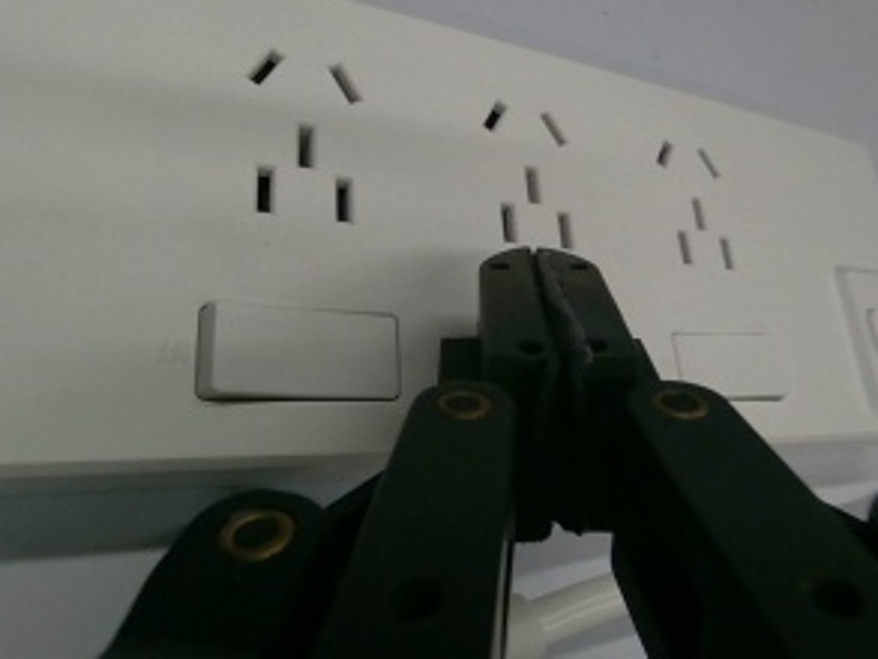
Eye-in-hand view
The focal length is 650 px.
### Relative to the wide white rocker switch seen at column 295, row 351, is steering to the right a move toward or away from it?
away from

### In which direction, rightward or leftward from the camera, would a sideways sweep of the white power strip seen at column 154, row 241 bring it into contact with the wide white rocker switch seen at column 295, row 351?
rightward

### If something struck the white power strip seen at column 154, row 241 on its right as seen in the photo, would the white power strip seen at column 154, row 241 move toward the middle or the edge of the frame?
the edge

